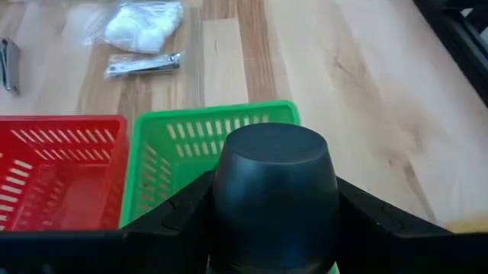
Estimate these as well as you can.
1. In which direction and by how much should the end effector translate sideways to align with the red basket near (61, 168)?
170 millimeters to the left
2. In gripper-forward terms, how far away is the red basket near (61, 168) from the tips?
96 millimeters
